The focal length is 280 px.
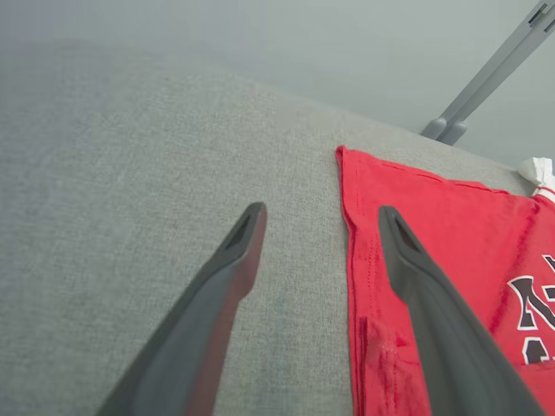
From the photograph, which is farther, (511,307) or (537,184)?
(537,184)

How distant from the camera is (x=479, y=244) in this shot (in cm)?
21.4

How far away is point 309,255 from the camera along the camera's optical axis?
184 millimetres

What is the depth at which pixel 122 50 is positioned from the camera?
0.251 metres

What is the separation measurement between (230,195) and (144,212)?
5.1cm

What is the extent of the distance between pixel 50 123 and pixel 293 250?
0.180 metres

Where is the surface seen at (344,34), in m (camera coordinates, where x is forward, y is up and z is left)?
(0.433, 0.279, -0.106)

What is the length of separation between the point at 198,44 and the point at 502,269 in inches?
20.48

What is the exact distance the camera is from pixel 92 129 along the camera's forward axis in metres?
0.200

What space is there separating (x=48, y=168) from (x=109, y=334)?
0.108 metres

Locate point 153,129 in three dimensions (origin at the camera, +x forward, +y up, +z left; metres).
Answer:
(0.210, 0.057, 0.088)

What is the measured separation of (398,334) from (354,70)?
0.458 meters

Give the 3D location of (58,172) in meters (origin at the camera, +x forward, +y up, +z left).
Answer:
(0.181, 0.021, 0.130)

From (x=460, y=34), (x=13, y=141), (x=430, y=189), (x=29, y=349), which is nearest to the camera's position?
(x=29, y=349)

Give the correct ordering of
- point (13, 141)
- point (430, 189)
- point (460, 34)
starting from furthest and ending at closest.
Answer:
1. point (460, 34)
2. point (430, 189)
3. point (13, 141)

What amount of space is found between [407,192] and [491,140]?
0.530m

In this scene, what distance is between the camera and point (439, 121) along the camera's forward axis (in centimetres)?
55.3

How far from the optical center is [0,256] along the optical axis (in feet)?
0.500

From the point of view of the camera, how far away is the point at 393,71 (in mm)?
475

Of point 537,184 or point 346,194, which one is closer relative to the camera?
point 346,194

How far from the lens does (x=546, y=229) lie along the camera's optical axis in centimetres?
24.1

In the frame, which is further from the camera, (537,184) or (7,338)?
(537,184)

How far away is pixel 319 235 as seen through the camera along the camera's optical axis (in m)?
0.193
